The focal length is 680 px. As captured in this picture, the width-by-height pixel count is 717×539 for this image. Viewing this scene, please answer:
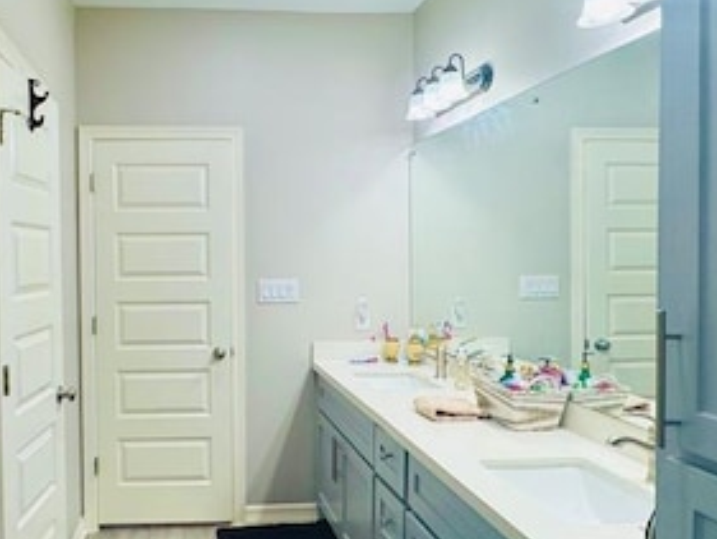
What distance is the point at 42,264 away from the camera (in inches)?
87.4

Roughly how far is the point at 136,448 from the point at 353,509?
1220 millimetres

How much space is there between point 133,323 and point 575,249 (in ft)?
6.91

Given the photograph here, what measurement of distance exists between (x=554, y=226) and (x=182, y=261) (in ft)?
5.91

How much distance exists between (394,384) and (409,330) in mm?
565

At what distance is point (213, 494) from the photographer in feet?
11.3

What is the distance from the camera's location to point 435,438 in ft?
7.00

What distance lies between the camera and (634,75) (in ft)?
6.62

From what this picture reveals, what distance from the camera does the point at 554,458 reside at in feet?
6.64

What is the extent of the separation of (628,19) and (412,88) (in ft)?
5.88

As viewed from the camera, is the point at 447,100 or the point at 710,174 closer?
the point at 710,174

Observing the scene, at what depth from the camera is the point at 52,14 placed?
8.89 feet

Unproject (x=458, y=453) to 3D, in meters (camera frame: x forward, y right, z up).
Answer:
(1.98, 0.25, -0.51)

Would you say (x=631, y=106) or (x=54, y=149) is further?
(x=54, y=149)

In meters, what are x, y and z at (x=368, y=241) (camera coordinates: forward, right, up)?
(3.67, 0.02, 0.15)

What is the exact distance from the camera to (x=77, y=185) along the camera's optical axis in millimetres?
3219

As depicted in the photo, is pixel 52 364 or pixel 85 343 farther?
pixel 85 343

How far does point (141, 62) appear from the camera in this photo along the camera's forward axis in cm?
333

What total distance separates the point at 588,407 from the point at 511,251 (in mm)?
725

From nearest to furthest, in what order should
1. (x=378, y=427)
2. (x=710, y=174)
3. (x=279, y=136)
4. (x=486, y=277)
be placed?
(x=710, y=174)
(x=378, y=427)
(x=486, y=277)
(x=279, y=136)

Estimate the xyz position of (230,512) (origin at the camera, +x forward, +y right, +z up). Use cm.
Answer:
(347, -68, -126)

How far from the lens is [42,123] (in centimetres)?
221

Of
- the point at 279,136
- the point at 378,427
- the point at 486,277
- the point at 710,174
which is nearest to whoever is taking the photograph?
the point at 710,174
